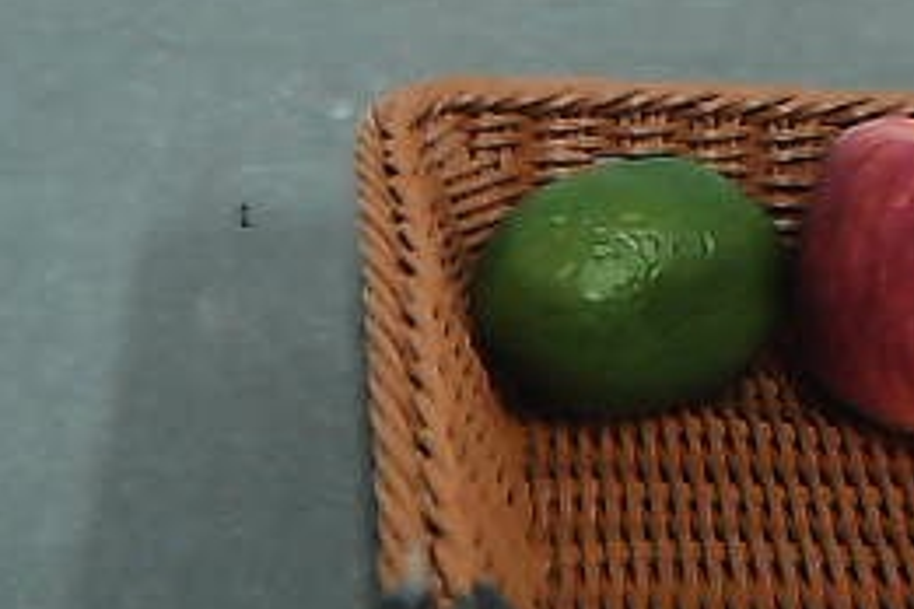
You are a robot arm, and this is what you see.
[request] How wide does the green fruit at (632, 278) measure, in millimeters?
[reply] 70 mm
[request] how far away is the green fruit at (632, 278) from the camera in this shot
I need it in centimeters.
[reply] 34.3 cm
